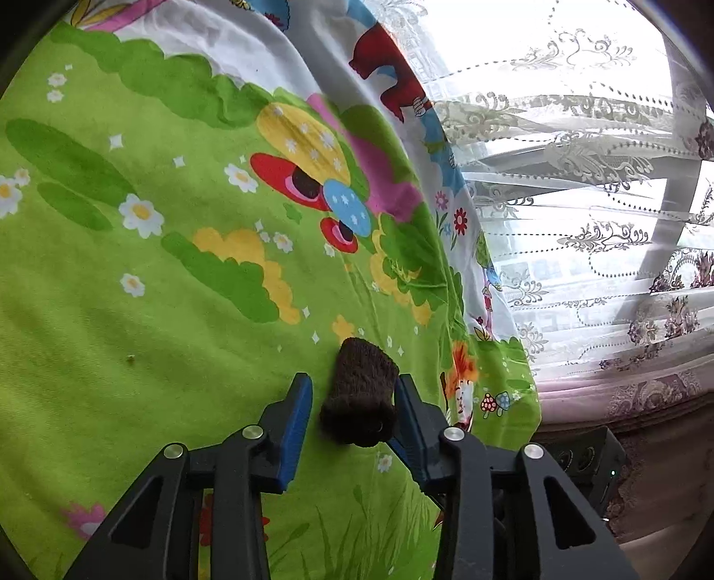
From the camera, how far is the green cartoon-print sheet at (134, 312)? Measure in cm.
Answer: It's 7.1 cm away.
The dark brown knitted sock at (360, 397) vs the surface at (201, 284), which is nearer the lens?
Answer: The surface at (201, 284) is the nearer one.
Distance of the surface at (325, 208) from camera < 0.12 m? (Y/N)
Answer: N
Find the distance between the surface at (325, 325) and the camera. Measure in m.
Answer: About 0.152 m.
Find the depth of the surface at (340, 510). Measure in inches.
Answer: About 5.3 in from the camera.
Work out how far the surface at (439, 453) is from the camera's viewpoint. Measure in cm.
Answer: Looks like 7.7 cm.
